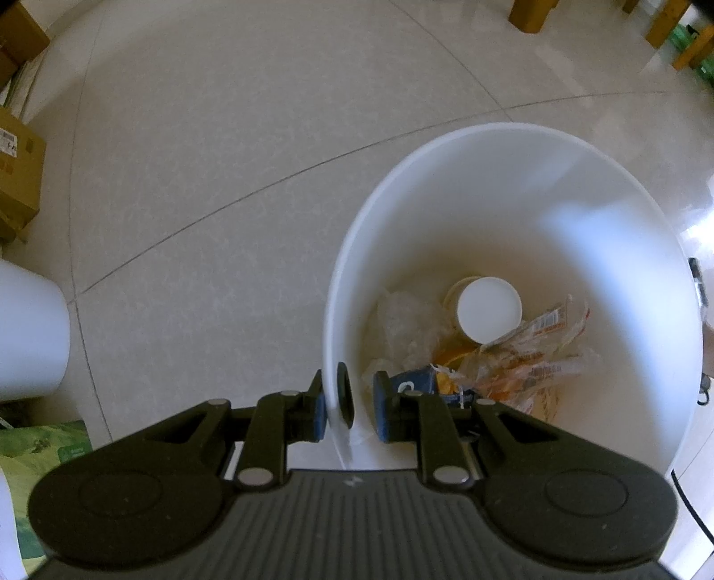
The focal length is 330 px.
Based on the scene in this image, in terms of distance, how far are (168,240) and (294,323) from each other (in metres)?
0.228

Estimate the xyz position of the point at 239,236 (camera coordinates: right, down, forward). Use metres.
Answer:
(-0.157, -0.086, 0.427)

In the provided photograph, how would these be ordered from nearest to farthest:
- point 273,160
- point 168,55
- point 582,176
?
point 582,176
point 273,160
point 168,55

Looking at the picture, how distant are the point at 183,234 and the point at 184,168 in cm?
11.7

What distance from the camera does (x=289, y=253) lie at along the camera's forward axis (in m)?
0.423

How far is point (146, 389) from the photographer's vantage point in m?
0.387

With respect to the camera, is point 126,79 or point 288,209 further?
point 126,79

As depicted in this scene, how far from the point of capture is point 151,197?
1.442ft

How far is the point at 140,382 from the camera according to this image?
0.388 meters

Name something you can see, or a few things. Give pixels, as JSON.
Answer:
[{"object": "green bag", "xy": [40, 451]}, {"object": "paper cup", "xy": [486, 307]}, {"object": "blue carton", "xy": [412, 381]}, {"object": "white bin", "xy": [512, 147]}]

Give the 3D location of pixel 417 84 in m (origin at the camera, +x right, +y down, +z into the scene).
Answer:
(0.100, -0.369, 0.484)

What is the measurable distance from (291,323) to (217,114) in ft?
1.248

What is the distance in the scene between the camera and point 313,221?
432mm

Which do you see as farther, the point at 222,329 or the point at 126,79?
the point at 126,79

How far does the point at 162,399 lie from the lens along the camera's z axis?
385mm

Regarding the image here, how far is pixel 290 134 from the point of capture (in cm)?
45.9

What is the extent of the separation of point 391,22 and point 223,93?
0.382 metres

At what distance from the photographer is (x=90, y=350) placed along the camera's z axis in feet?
1.291
